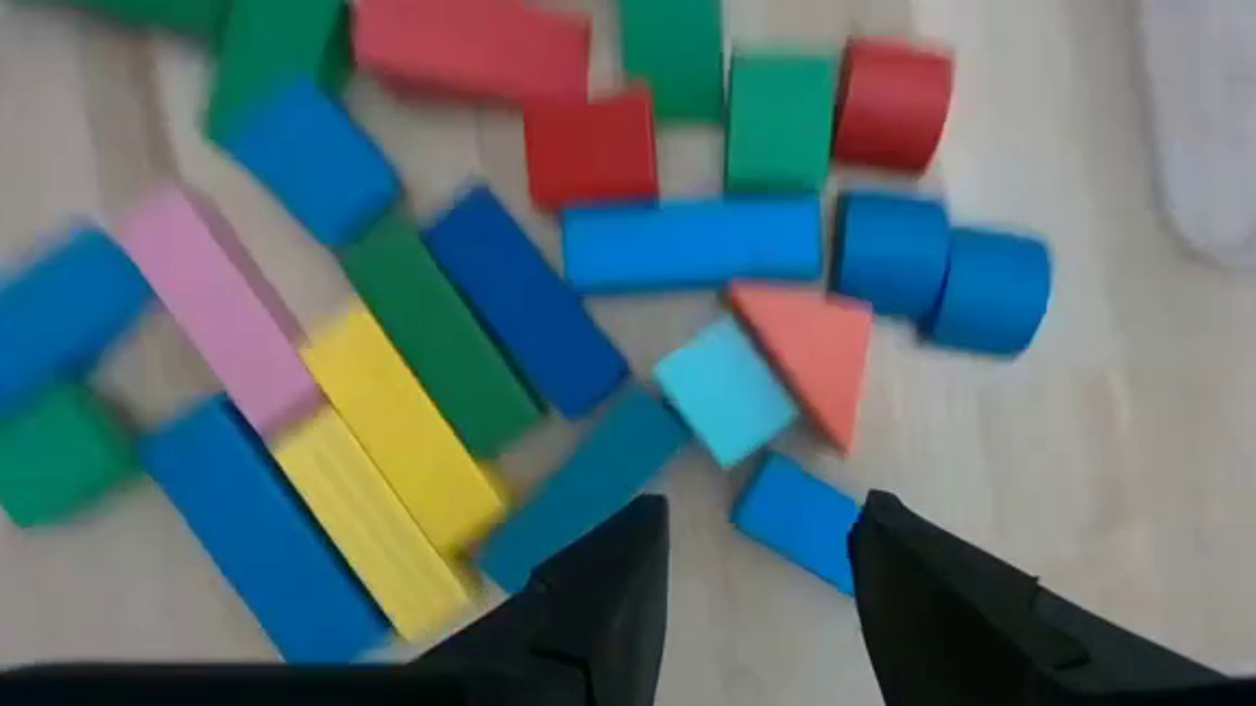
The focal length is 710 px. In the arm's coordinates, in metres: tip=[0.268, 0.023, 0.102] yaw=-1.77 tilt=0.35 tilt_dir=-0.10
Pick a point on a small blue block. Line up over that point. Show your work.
Small blue block: at (796, 524)
Going straight down, the gripper lands at: (750, 456)
Error right in the image ≈ 0.014 m
Error up in the image ≈ -0.020 m
Image right, in the arm's axes = (cos(yaw), sin(yaw)) = (cos(-1.77), sin(-1.77)) = (-0.198, -0.980)
Image up, in the arm's axes = (-sin(yaw), cos(yaw)) = (0.980, -0.198)
Move = error right · image right + error up · image up = 0.014 · (-0.198, -0.980) + (-0.020) · (0.980, -0.198) = (-0.022, -0.010) m
New position = tip + move = (0.268, 0.023) + (-0.022, -0.010) = (0.246, 0.013) m
Distance to move = √((-0.022)² + (-0.010)²) = 0.024 m
Lined up before the move (within 0.02 m)? 0.024 ≥ 0.02, so no
